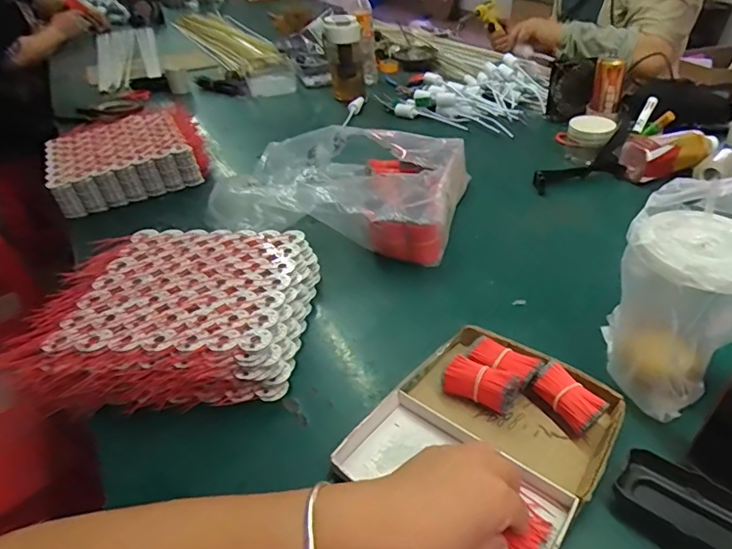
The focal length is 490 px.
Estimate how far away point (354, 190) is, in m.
0.76
